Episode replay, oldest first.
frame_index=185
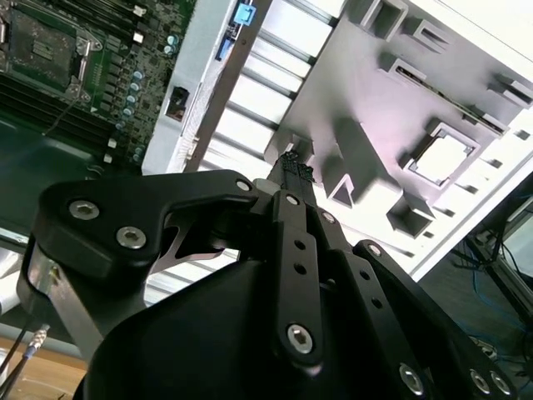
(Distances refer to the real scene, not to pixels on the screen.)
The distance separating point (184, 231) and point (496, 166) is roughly 42.1 cm.
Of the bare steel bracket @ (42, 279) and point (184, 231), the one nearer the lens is the bare steel bracket @ (42, 279).
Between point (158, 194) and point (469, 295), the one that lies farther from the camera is point (469, 295).
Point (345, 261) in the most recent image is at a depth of 9.6 cm.
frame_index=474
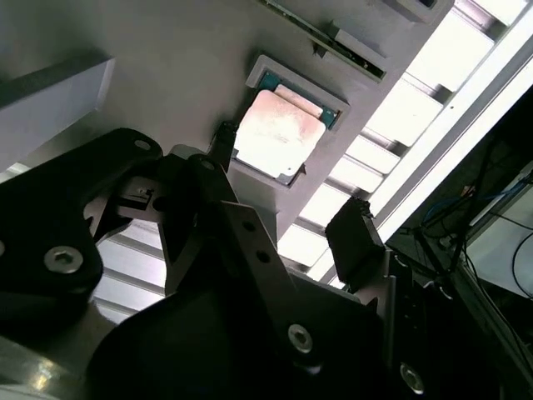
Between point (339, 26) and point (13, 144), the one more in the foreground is point (13, 144).
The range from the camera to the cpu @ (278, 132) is 18.4 cm.
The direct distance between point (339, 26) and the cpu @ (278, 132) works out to 6.2 cm.
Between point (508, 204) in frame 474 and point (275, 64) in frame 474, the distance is 121.1 cm.
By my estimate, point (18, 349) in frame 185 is 48.7 cm from the camera.
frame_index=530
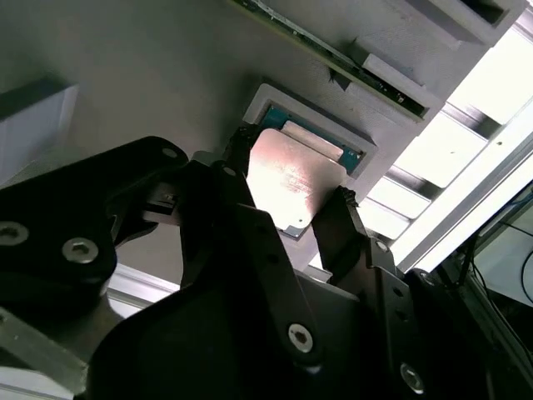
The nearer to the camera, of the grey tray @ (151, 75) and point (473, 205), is the grey tray @ (151, 75).
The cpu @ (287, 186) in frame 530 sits 14.5 cm from the camera.
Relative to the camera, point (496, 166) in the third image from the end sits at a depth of 39.0 cm.
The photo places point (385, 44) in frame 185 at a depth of 31.7 cm.
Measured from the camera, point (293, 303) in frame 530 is 7.0 cm away.
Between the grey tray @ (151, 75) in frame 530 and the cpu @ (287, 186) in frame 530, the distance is 7.4 cm.
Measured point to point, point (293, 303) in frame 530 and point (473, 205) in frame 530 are 15.6 cm apart.
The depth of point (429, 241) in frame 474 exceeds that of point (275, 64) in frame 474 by 108.4 cm.
